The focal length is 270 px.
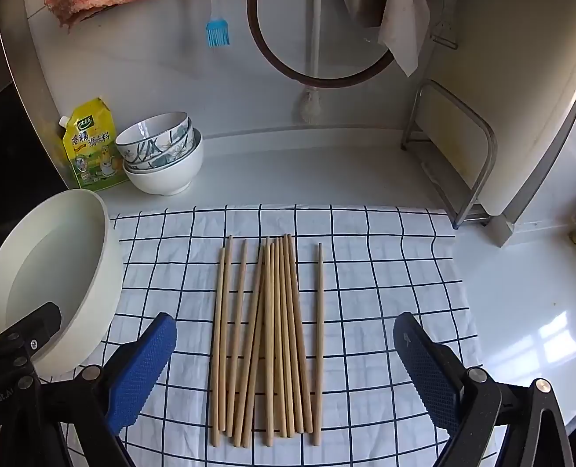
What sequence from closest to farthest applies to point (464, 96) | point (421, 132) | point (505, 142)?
point (505, 142) < point (464, 96) < point (421, 132)

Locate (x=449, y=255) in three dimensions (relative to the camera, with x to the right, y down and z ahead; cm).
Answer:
(22.9, 2.8, 33.4)

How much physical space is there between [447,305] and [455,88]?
1.034 feet

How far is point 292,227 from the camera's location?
352 mm

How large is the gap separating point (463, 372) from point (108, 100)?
0.55 metres

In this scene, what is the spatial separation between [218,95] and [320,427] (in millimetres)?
485

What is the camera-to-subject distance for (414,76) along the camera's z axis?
392mm

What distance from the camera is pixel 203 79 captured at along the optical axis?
0.38 meters

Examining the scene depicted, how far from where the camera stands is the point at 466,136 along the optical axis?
12.07 inches

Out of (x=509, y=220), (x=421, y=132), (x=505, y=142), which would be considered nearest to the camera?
(x=505, y=142)

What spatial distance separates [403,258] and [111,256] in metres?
0.36

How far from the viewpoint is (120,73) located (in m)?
0.33

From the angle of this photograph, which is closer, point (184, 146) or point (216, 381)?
point (216, 381)

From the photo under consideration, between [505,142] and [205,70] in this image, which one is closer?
[505,142]

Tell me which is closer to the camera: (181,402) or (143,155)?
(181,402)

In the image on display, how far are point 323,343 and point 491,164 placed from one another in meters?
0.31

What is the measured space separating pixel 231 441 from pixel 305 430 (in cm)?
7.4

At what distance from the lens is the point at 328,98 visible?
16.81 inches

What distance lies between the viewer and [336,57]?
362mm

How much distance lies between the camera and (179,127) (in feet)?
1.08

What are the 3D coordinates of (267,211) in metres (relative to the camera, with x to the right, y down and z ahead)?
(-0.026, -0.029, 0.356)

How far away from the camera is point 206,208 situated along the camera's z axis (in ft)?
1.21

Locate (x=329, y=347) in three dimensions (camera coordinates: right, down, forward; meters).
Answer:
(0.045, 0.120, 0.265)
